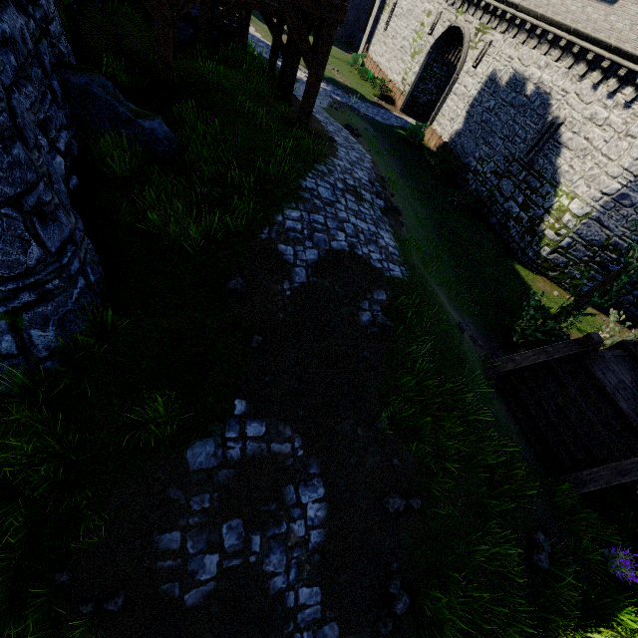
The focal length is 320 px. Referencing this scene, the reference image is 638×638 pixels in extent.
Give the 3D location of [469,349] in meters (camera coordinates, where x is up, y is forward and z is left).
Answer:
(-0.77, 8.09, -3.80)

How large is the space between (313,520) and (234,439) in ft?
5.75

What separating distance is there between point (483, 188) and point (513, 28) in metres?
8.99

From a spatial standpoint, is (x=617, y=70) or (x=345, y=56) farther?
(x=345, y=56)

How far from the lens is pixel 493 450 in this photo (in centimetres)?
605

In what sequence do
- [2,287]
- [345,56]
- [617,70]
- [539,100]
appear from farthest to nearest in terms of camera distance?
[345,56], [539,100], [617,70], [2,287]

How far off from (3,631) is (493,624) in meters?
6.61

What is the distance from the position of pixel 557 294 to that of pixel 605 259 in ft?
8.20

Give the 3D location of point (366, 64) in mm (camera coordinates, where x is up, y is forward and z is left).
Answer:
(27396, 34312, -5093)

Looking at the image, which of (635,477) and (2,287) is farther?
(635,477)

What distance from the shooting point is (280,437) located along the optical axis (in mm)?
5184

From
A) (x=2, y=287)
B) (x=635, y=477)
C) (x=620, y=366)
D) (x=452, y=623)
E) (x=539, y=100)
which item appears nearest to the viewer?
(x=2, y=287)

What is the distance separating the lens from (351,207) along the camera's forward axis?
8.23m

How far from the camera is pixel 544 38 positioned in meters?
17.0

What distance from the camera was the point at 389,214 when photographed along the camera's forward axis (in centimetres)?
939

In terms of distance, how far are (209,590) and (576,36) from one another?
2448 cm

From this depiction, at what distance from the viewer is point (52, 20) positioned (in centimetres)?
527

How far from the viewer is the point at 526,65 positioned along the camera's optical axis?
58.4 ft

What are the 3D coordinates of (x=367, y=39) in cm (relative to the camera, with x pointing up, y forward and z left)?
(2975, 3394, -514)

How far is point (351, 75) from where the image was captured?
30.4 meters

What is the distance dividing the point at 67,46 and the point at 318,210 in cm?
536

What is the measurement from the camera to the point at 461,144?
2192cm

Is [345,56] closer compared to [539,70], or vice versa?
[539,70]
